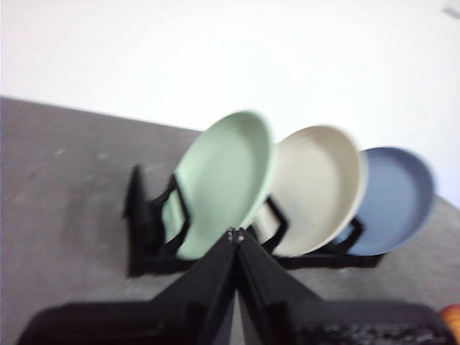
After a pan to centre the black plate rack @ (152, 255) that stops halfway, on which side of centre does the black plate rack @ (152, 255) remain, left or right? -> Left
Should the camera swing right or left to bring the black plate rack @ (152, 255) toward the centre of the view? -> Left
